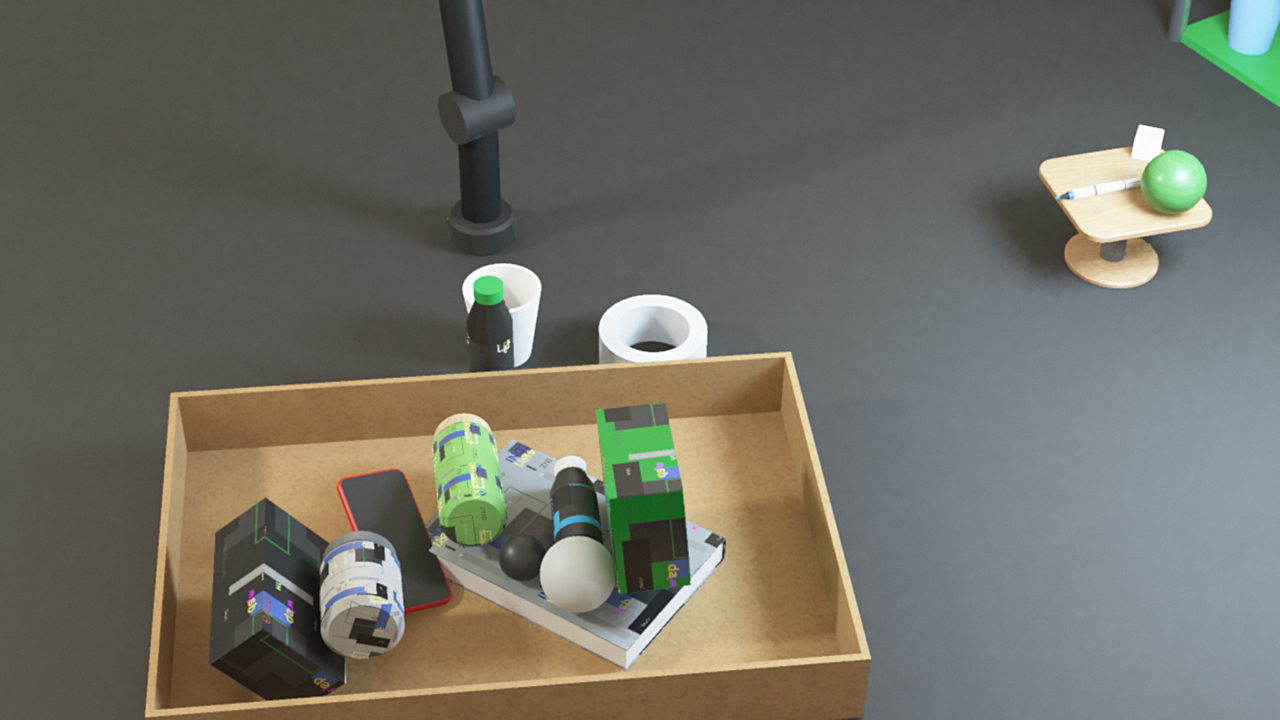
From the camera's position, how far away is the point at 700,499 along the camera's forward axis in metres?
2.02

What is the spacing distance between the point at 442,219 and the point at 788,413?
509 mm

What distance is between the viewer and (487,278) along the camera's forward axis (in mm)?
2048

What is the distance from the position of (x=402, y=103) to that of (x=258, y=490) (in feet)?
2.21

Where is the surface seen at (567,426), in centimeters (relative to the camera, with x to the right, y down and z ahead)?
(-7.2, 6.6, 209.8)

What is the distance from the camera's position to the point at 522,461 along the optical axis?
2020 millimetres

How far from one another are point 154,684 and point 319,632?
0.473 feet

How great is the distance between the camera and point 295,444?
6.800 ft

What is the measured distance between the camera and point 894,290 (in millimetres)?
2273

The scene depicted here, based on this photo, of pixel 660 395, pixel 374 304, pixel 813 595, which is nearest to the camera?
pixel 813 595

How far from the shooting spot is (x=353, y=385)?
2.03m

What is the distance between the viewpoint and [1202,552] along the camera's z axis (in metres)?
1.98

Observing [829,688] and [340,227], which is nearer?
[829,688]

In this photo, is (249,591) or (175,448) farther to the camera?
(175,448)

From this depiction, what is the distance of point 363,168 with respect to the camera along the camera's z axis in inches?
95.76

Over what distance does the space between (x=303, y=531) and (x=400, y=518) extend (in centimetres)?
10.1

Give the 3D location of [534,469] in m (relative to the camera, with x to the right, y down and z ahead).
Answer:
(-0.100, 0.104, 2.012)
